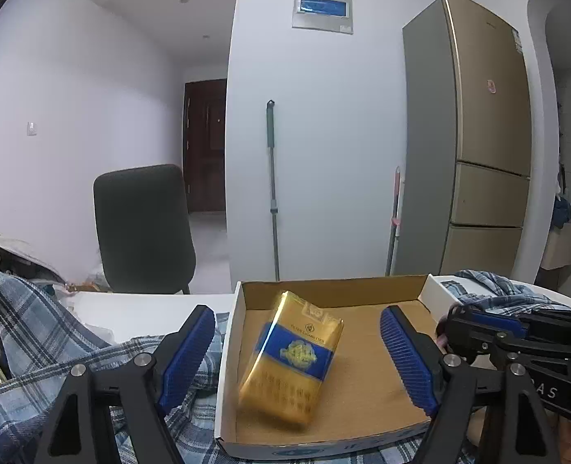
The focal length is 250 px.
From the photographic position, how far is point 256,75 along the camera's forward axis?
1.097 metres

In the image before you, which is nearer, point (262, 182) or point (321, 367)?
point (321, 367)

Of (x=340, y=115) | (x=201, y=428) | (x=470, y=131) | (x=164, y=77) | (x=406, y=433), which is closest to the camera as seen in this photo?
(x=406, y=433)

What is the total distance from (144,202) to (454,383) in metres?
0.908

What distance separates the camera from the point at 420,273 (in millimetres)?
1090

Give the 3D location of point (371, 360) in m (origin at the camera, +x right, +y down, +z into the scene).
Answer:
(0.082, 0.124, 0.210)

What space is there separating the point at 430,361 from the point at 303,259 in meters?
1.317

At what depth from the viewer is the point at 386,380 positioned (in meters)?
0.185

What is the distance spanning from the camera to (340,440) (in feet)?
0.349

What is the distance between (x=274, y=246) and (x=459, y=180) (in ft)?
3.129

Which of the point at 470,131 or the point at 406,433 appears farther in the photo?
the point at 470,131

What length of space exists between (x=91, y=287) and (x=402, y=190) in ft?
6.804

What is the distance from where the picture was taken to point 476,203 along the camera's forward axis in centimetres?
79.4

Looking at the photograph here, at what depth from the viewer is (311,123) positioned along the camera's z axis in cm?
118.1

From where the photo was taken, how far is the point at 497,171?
29.48 inches

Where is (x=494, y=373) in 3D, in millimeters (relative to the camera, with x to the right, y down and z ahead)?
(79, 53, 59)

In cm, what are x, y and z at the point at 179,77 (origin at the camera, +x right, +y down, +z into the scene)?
(-165.6, -239.2, 311.2)

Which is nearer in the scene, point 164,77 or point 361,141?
point 361,141

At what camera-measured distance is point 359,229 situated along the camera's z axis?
53.00 inches

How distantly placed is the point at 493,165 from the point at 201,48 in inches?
138.70

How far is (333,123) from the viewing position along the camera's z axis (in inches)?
46.57

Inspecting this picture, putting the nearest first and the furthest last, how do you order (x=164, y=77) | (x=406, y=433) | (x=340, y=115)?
(x=406, y=433) → (x=340, y=115) → (x=164, y=77)

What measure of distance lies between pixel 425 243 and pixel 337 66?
997 mm
